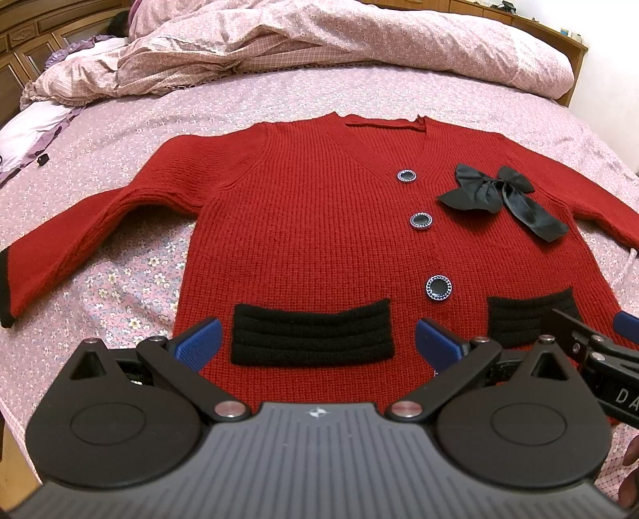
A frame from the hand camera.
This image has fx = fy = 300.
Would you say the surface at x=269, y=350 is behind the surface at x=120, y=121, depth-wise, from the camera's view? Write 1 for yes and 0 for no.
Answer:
0
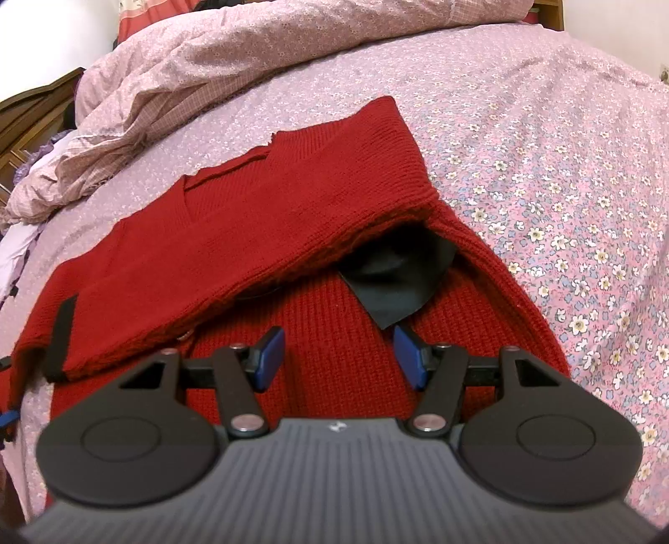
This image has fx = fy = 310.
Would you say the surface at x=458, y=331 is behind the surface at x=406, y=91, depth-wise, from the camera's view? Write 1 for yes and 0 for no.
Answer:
0
